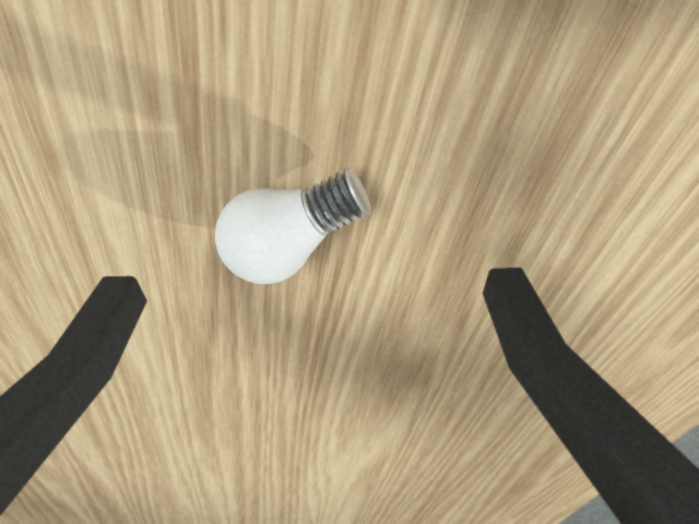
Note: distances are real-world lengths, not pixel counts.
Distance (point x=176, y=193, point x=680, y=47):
0.168 meters
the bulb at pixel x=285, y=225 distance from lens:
0.129 meters
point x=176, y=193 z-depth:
0.150 meters
